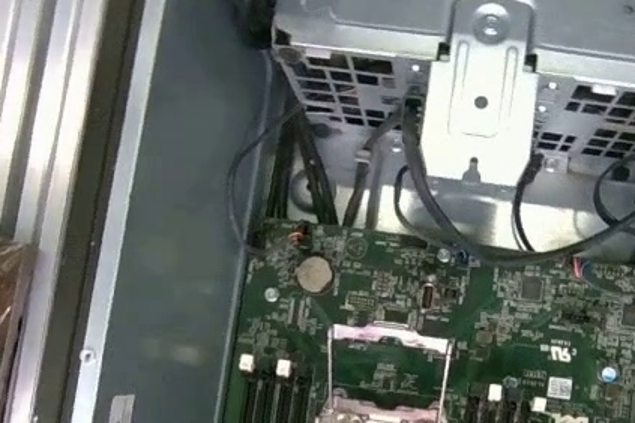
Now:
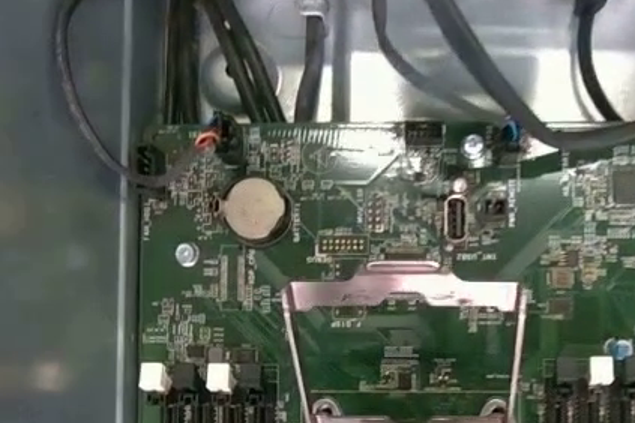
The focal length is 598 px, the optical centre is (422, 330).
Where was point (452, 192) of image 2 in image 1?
[427, 281]
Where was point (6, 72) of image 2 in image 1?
[210, 204]
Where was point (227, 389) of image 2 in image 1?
[287, 375]
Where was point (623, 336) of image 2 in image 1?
[515, 375]
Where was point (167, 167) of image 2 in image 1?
[268, 244]
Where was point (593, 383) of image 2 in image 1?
[490, 399]
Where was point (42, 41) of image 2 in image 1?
[223, 183]
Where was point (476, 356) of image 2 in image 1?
[429, 375]
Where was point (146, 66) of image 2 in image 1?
[261, 180]
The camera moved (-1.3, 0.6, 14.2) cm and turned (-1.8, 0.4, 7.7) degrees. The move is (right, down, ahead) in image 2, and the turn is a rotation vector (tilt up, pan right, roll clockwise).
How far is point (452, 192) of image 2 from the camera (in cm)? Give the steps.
Match in image 1: (427, 281)
Lens distortion: small
Without the rotation = (427, 281) rotated by (1.8, -0.4, -7.7) degrees = (415, 262)
Parallax in y = 262 − 192 = 70 px
Pixels from centre = 262 − 330 = -68 px
Depth = (focal length × move down − pixels from centre × move ahead) ÷ parallax = (598 × 0.6 − (-68) × 14.2) ÷ 70 = (358.8 − (-965.6)) ÷ 70 = 1324.4 ÷ 70 = 18.9 cm
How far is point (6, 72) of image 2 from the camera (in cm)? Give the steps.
Match in image 1: (210, 204)
Lens distortion: too large to triangulate
Estimated depth ≈ 13.8 cm
